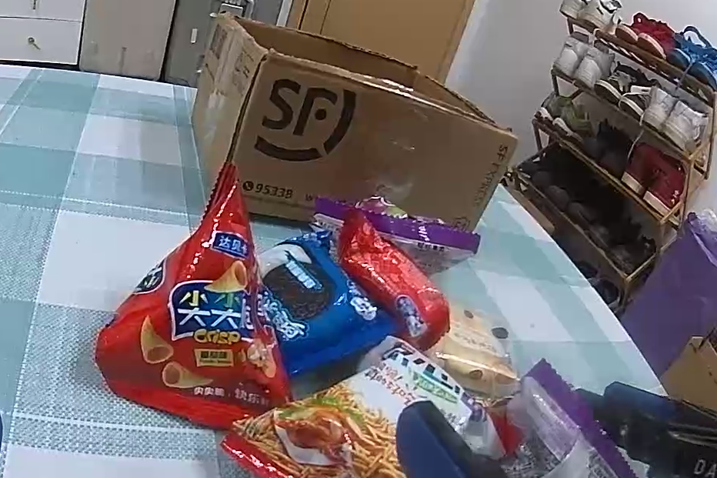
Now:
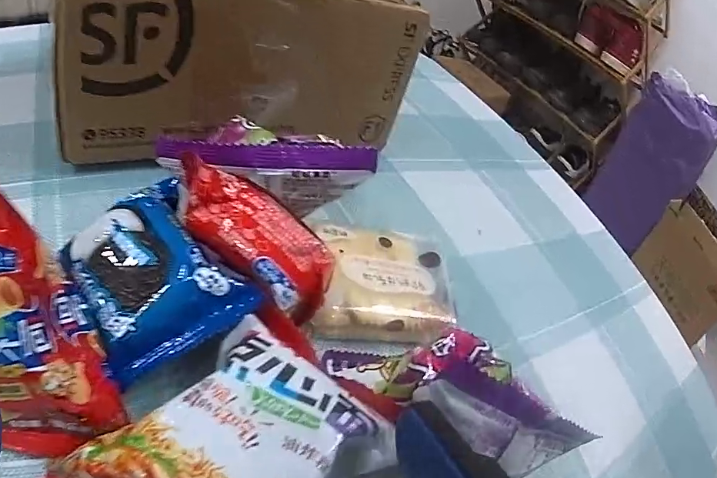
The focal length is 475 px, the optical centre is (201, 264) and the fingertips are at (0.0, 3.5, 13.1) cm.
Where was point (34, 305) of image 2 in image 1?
[249, 291]
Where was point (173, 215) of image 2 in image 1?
[332, 257]
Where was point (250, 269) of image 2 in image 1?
[391, 304]
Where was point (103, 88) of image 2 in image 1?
[271, 150]
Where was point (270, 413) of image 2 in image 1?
[425, 390]
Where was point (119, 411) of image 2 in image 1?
[287, 394]
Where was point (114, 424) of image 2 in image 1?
[288, 401]
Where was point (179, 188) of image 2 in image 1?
[332, 239]
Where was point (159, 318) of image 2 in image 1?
[323, 328]
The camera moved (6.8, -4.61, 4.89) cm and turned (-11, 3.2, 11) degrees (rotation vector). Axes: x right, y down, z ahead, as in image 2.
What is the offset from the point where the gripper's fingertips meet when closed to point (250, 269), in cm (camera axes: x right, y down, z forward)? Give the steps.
In image 1: (391, 304)
Lens distortion: too large to triangulate
Estimated depth: about 19.5 cm
Right of the camera = (x - centre x) * depth / focal length = (250 - 201) * 19.5 / 475 = 2.0 cm
Down from the camera = (y - centre y) * depth / focal length = (269 - 264) * 19.5 / 475 = 0.2 cm
From the fingertips = (right, down, depth) - fingertips = (2.0, 0.2, 19.5) - (0.0, 3.5, 13.1) = (2.0, -3.3, 6.4) cm
Is that point where the fingertips would close? no
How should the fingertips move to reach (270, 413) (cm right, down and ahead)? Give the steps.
In image 1: (425, 390)
Lens distortion: large, but it mostly cancels out here
Corrected for the turn = (425, 390) rotated by (11, -3.2, -11) degrees = (399, 255)
Shift in y = 255 - 413 = -158 px
Pixels from centre = 255 - 264 = -9 px
Depth = (focal length * move down - pixels from centre * move ahead) / shift = (475 * (-4.61) - (-9) * 4.89) / (-158) = (-2189.75 - (-44.01)) / (-158) = -2145.74 / (-158) = 13.6 cm
Right of the camera: about 2.1 cm
Down from the camera: about 4.5 cm
From the fingertips = (right, down, depth) - fingertips = (2.1, 4.5, 13.6) - (0.0, 3.5, 13.1) = (2.1, 1.0, 0.5) cm
Is that point where the fingertips would close? maybe
